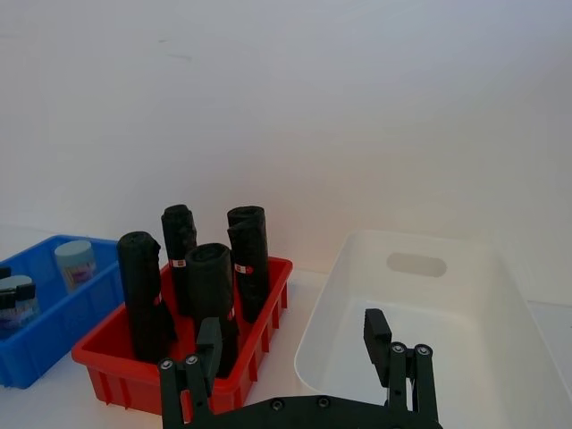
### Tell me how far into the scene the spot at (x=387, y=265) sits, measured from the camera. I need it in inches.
19.8

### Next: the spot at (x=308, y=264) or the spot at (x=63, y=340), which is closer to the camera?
spot at (x=63, y=340)

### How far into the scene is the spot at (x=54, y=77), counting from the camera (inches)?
24.4

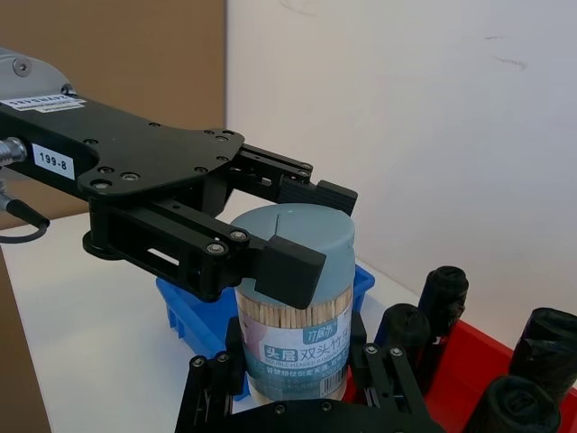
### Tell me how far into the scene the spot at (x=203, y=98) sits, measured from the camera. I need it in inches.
31.1

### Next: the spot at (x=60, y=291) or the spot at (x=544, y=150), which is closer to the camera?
spot at (x=544, y=150)

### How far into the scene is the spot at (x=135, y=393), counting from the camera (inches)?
15.0

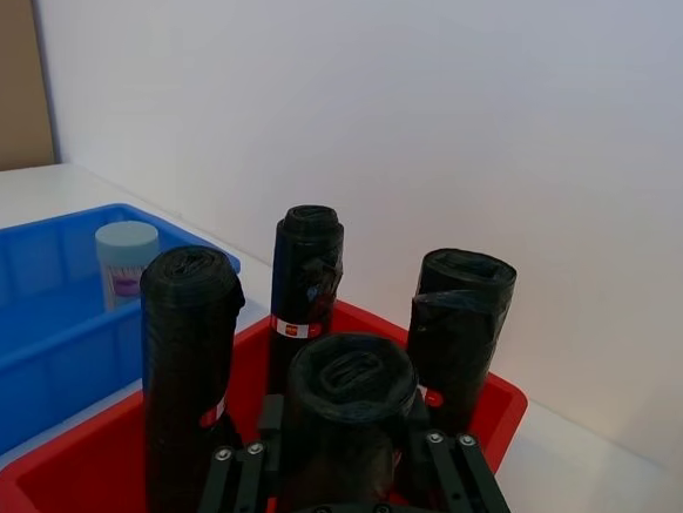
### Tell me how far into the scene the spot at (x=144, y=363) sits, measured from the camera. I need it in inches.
7.9

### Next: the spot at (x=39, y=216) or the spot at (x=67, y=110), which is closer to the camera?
spot at (x=39, y=216)

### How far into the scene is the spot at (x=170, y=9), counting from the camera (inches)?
20.1

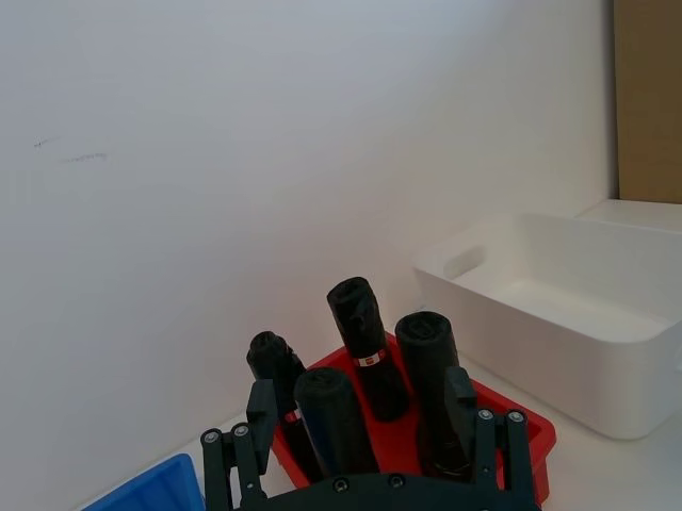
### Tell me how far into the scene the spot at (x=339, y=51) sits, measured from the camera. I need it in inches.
20.5

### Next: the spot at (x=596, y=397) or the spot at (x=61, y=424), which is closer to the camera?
spot at (x=596, y=397)

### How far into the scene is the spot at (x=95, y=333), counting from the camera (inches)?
17.5

